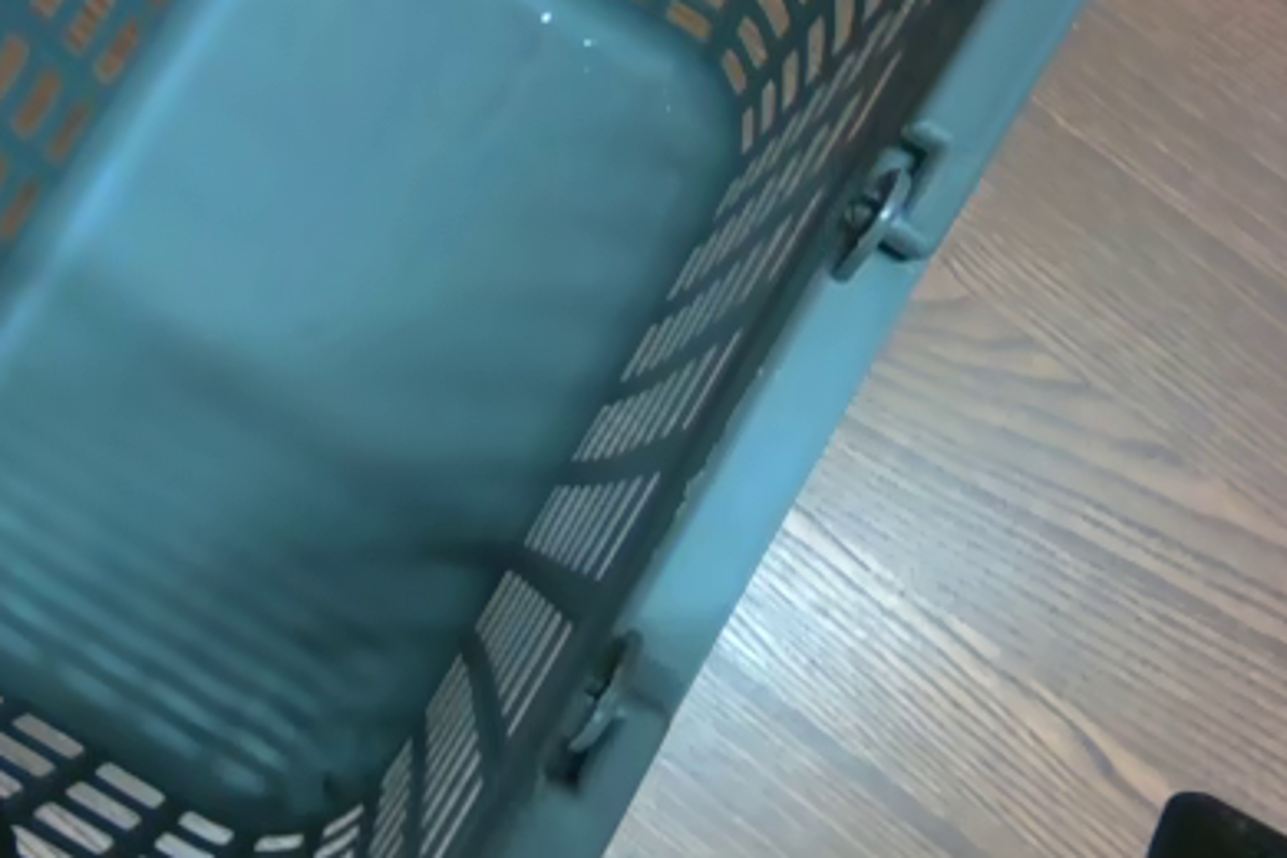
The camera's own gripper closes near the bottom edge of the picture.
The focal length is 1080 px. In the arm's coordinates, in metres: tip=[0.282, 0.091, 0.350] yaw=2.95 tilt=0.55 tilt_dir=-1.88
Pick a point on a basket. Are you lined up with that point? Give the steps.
Basket: pixel (209, 275)
Going straight down, the gripper lands at: (519, 700)
Gap right in the image ≈ -0.123 m
Gap up in the image ≈ 0.144 m
Image right, in the arm's axes = (cos(yaw), sin(yaw)) = (cos(2.95), sin(2.95)) = (-0.982, 0.190)
Image up, in the arm's axes = (-sin(yaw), cos(yaw)) = (-0.190, -0.982)
Move = gap right × image right + gap up × image up = -0.123 × (-0.982, 0.190) + 0.144 × (-0.190, -0.982) = (0.093, -0.165) m
Goal = tip + move = (0.282, 0.091) + (0.093, -0.165) = (0.375, -0.074) m
Distance to move = √(0.093² + (-0.165)²) = 0.189 m
Lined up (within 0.02 m)? 0.189 ≥ 0.02, so no
